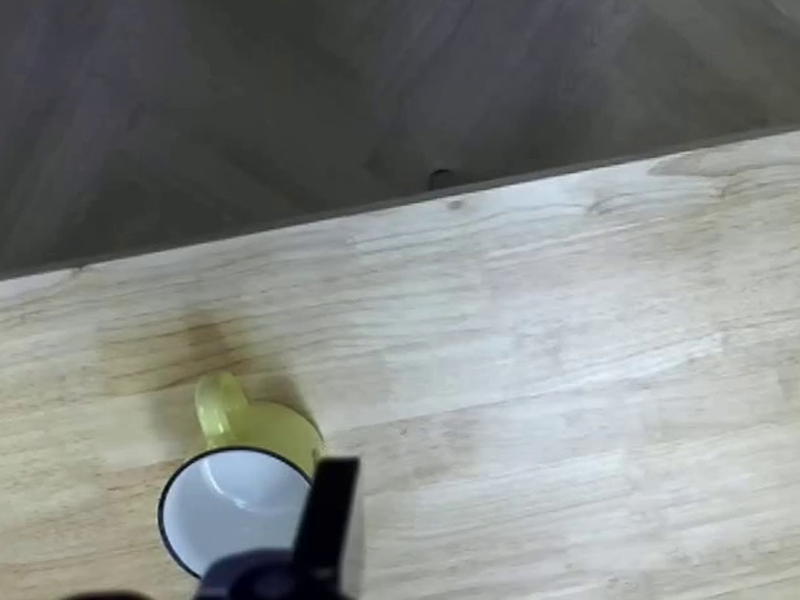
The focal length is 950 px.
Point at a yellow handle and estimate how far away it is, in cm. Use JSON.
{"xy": [217, 396], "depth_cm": 54.2}
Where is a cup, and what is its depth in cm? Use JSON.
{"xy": [235, 493], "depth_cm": 62.2}
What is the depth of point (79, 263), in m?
0.587
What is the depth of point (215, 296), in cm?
58.5
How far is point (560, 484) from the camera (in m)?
0.647
